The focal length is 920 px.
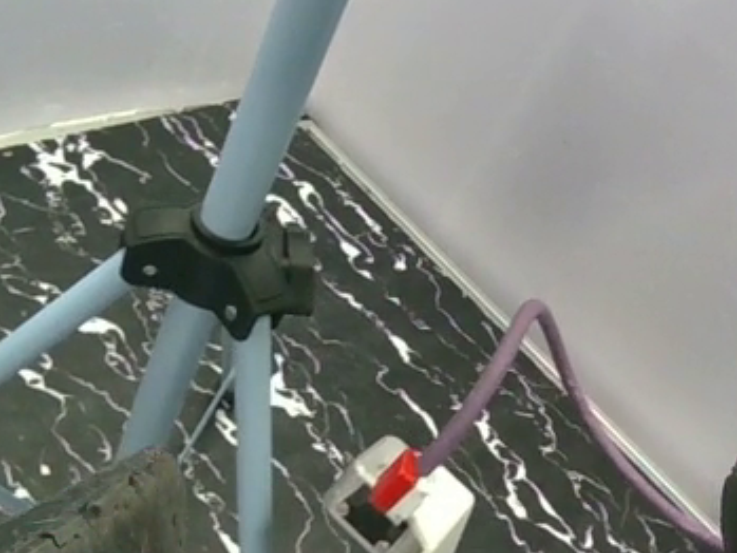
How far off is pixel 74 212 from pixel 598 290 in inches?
17.22

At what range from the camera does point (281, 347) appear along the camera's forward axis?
0.704m

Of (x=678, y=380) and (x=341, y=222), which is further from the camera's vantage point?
(x=341, y=222)

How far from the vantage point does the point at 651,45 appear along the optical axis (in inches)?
27.96

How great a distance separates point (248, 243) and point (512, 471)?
17.27 inches

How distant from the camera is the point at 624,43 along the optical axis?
72.4cm

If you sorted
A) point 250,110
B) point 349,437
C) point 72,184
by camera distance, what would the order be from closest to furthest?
point 250,110 < point 349,437 < point 72,184

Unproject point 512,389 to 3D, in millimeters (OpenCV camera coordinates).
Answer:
(125, 98, 774)

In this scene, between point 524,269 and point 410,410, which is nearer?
point 410,410

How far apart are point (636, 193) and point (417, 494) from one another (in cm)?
50.2

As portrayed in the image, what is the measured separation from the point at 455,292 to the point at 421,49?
0.226 metres

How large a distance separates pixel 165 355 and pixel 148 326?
33.4 centimetres

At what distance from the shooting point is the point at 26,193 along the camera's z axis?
71.4 centimetres

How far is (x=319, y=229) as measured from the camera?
820mm

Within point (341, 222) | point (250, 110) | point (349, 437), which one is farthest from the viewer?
point (341, 222)

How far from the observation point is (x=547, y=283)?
83.8cm

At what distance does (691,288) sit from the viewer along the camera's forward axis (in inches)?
29.25

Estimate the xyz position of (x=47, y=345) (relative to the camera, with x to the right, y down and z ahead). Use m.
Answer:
(-0.118, 0.026, 0.351)

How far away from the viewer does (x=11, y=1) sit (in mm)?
689

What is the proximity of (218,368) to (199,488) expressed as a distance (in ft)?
0.340

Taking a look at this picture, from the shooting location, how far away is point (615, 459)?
73.6cm

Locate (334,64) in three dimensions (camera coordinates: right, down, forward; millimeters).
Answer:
(-30, -208, 937)

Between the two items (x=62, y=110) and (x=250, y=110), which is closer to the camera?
(x=250, y=110)
